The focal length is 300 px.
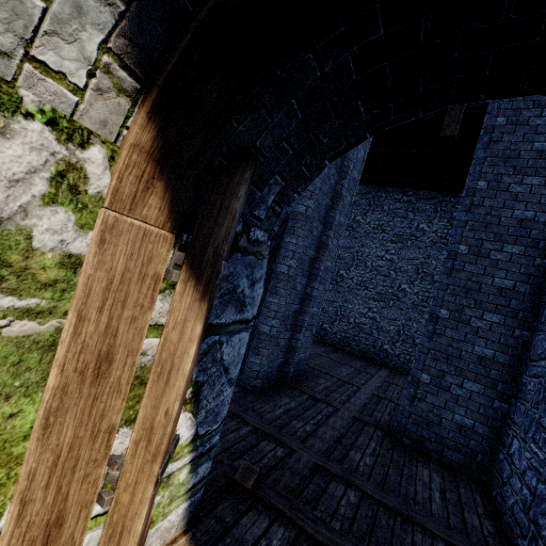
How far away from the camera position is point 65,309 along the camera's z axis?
1166mm

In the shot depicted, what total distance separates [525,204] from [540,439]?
15.1ft

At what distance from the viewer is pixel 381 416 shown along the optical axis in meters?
8.13

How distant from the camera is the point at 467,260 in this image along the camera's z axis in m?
6.84

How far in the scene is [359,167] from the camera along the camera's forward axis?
9805 mm

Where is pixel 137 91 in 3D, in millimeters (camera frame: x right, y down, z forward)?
(-530, -708, 1167)

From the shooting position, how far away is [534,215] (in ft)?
21.2

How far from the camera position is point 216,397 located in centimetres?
231

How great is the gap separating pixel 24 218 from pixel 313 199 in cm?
681

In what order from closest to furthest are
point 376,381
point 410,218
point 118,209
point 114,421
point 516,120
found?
point 118,209
point 114,421
point 516,120
point 376,381
point 410,218

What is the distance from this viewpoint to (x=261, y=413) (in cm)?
603

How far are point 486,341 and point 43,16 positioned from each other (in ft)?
25.9

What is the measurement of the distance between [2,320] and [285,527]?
2.87 meters

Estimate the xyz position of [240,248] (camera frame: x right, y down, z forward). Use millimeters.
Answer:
(-230, -174, 2099)

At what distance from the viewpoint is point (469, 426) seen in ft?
20.8

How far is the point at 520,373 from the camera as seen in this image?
20.0ft

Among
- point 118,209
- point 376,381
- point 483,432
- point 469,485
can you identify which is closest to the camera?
point 118,209

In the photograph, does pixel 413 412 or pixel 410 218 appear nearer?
pixel 413 412

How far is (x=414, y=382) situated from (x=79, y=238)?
7494mm

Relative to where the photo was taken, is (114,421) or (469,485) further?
(469,485)

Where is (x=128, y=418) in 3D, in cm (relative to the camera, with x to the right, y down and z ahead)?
(-78, 78, 158)

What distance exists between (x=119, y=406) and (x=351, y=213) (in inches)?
735

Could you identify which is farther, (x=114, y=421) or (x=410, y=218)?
(x=410, y=218)
